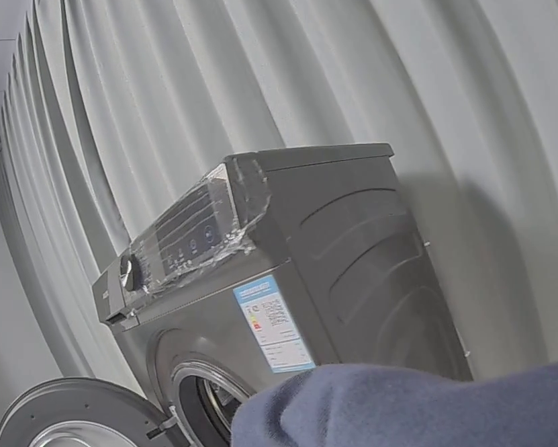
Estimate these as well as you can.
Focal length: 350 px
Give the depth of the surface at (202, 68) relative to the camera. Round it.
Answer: 110 centimeters.
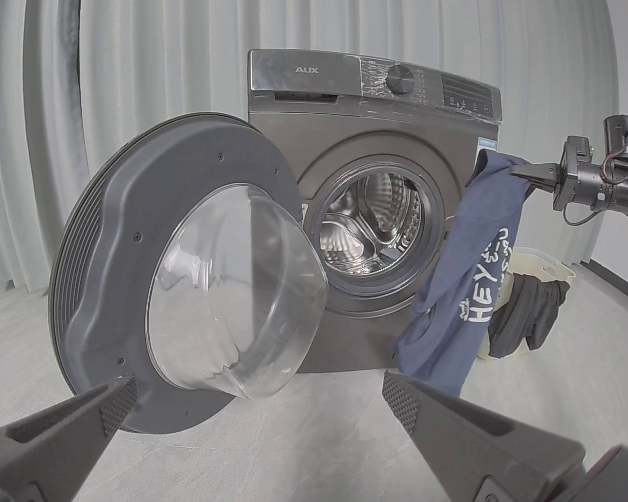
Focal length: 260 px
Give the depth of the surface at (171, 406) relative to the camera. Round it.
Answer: 26 centimeters.
